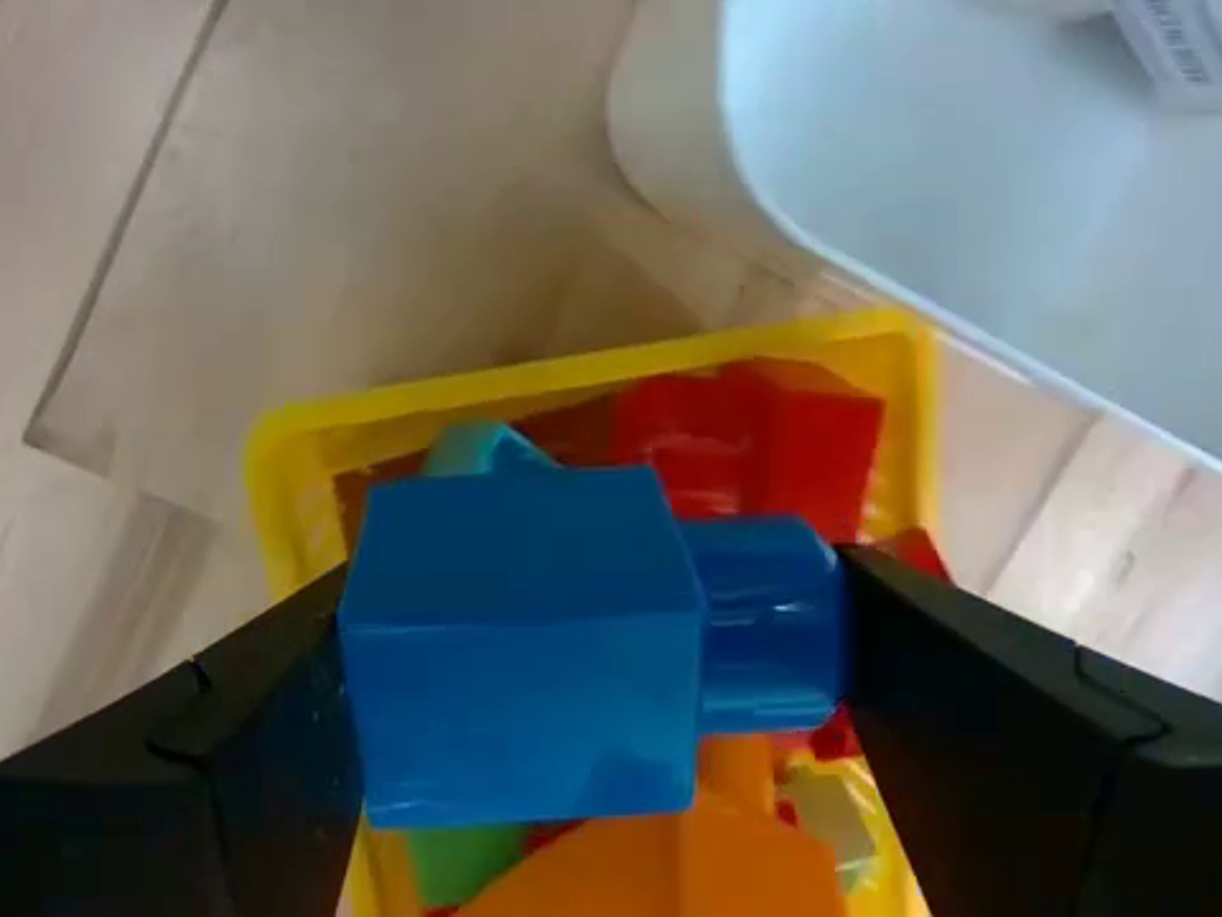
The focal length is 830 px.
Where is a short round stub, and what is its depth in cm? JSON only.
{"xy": [780, 625], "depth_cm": 9.2}
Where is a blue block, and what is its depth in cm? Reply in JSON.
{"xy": [518, 635], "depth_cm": 8.3}
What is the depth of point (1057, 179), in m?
0.19
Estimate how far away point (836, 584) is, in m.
0.10
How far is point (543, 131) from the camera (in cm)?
17.1
